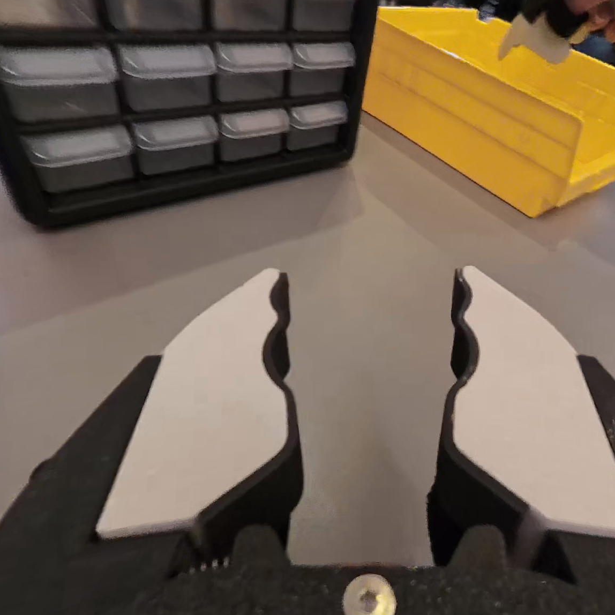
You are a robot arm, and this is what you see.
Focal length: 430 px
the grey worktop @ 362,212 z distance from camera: 36.6 centimetres.
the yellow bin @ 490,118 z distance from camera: 37.4 centimetres.
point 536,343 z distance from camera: 8.8 centimetres.
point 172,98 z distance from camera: 30.5 centimetres.
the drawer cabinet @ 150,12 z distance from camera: 26.7 centimetres.
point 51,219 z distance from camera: 30.2 centimetres.
